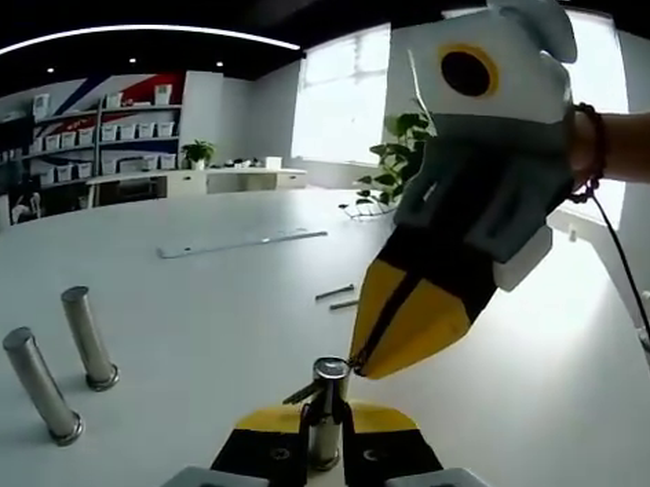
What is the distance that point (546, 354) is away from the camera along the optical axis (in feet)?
0.683

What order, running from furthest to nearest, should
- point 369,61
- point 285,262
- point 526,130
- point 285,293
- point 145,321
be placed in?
point 369,61 → point 285,262 → point 285,293 → point 145,321 → point 526,130

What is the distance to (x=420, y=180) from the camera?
0.141 meters

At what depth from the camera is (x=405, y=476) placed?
53mm

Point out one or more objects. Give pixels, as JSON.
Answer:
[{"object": "cotter pin", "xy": [302, 392]}]

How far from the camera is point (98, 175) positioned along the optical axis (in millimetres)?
3646

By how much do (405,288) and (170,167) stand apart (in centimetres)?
533.4

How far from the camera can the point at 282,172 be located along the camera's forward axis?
3.240 m

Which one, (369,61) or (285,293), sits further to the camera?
(369,61)

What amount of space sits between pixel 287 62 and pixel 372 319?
17.142 feet

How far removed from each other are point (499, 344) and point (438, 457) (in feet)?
0.493

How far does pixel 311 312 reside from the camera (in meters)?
0.257

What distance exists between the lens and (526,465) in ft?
0.323

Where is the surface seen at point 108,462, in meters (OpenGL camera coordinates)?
(-0.109, -0.105, -0.081)

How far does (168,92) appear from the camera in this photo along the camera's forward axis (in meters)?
4.138

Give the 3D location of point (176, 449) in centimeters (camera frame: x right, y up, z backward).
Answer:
(-7.5, -10.1, -10.5)

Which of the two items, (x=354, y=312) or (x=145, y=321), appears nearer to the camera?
(x=145, y=321)

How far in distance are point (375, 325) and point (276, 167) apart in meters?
3.918
